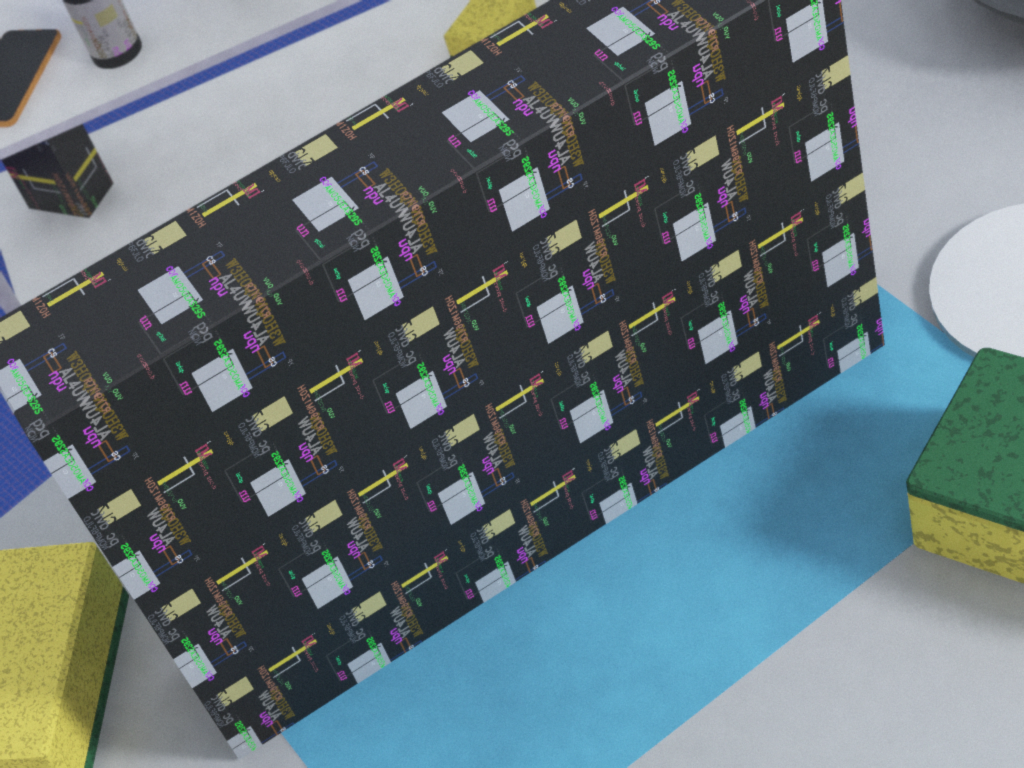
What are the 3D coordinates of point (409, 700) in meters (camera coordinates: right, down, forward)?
(-0.037, 0.115, 0.725)

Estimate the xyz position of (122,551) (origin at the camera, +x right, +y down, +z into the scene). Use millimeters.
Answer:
(-123, 53, 630)

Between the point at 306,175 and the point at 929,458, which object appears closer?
the point at 306,175

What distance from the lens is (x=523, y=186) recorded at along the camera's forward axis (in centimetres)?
62.6

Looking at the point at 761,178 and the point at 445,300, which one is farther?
the point at 761,178

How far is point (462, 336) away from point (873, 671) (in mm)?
186

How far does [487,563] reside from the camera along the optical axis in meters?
0.732

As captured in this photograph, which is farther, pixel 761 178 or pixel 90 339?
pixel 761 178

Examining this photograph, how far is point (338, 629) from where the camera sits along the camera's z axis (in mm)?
709

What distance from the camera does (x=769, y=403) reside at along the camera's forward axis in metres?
0.764

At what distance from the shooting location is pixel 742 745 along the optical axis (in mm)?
683

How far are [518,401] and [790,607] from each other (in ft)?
0.412

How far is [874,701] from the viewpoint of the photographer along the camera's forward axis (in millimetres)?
683

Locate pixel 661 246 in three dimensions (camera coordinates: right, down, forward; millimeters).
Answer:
(51, -47, 677)

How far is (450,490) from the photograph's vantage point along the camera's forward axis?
2.283ft

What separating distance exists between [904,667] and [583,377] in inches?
5.89

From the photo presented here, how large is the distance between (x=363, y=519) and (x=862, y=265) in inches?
8.34

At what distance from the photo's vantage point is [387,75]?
7.907ft

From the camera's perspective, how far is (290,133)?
238.1 centimetres

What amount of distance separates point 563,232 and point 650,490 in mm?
146

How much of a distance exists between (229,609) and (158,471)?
2.96 inches
